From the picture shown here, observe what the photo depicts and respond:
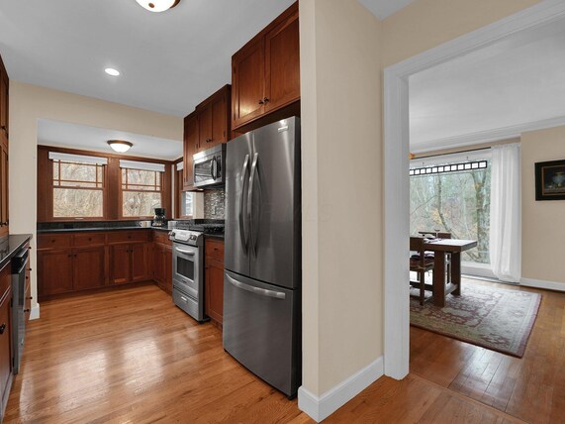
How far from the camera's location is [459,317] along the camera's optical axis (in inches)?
126

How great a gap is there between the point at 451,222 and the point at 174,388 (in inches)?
223

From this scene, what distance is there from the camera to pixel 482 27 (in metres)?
1.60

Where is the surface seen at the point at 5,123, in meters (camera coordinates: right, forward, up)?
(-2.82, 2.68, 0.90)

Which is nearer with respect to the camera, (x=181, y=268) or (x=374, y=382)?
(x=374, y=382)

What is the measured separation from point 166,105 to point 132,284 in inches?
113

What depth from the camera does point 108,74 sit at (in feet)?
9.17

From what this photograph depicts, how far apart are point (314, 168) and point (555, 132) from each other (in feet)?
15.8

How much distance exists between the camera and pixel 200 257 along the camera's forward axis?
2.85m

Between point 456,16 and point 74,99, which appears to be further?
point 74,99

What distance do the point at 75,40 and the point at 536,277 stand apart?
6568 millimetres

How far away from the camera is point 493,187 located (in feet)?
16.1

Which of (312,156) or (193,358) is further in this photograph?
(193,358)

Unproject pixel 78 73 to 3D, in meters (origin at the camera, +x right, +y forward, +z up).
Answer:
(-2.10, 2.75, 1.42)

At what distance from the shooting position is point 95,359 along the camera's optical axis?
2143 mm

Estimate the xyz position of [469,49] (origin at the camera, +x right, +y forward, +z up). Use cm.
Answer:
(107, 166, 94)

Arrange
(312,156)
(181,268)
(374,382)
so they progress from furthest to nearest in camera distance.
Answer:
(181,268) > (374,382) > (312,156)

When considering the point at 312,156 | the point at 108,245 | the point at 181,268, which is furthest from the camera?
the point at 108,245

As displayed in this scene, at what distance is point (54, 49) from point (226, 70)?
58.8 inches

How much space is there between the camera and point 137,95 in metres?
3.33

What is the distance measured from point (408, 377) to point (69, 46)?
3777 millimetres

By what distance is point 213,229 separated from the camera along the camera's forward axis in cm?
315

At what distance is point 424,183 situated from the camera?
603cm
